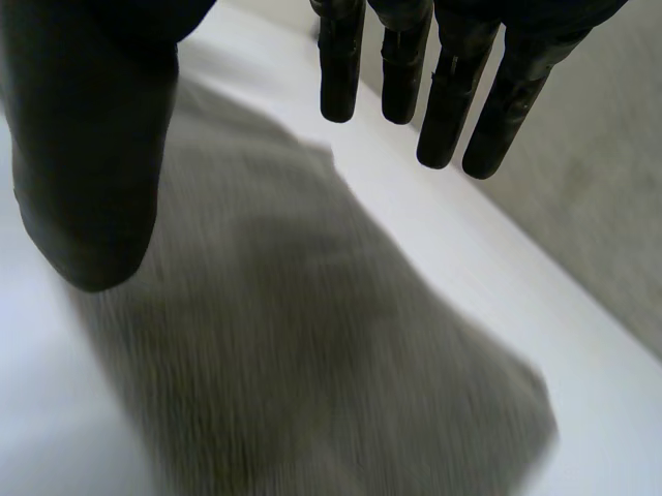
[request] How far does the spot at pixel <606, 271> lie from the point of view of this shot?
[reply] approx. 54.5 cm
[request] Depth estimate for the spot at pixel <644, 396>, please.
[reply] approx. 43.3 cm
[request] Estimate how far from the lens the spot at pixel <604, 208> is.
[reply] approx. 54.2 cm
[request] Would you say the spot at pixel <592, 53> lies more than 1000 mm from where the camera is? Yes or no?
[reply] no
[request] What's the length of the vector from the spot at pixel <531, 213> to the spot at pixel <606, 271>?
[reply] approx. 12.6 cm
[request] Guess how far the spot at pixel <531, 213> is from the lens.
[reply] approx. 60.7 cm
